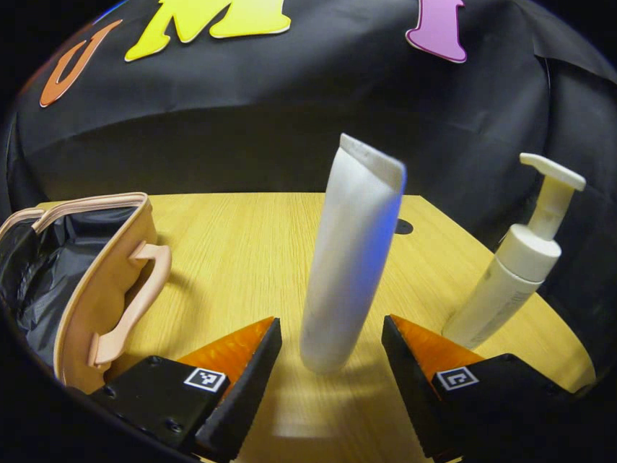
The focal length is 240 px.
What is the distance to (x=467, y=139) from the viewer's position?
365mm

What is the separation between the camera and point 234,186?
1.305 feet

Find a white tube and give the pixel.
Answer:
(349, 258)

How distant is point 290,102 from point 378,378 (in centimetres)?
41.5

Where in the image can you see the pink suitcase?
(86, 287)

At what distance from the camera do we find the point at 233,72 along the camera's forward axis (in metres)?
0.269

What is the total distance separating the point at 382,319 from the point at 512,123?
0.593m

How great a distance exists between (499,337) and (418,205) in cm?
33.2

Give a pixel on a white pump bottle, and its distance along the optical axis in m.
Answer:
[515,269], 0.090 m

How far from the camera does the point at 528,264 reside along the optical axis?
82 millimetres

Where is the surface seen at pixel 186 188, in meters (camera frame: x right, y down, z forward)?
(-0.234, -0.089, 0.382)

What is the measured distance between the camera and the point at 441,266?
25.4 centimetres

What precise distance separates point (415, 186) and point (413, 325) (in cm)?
40.1

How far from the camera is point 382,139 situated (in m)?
0.371

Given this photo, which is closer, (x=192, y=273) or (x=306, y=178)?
(x=192, y=273)

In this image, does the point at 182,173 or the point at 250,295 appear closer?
the point at 250,295

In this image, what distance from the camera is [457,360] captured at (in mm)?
73

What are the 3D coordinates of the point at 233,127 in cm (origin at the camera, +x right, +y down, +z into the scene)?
(-13.0, -19.2, 33.0)

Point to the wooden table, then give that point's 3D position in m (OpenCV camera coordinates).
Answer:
(237, 251), at (-0.088, 0.027, 0.272)

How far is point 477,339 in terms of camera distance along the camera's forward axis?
0.409 ft
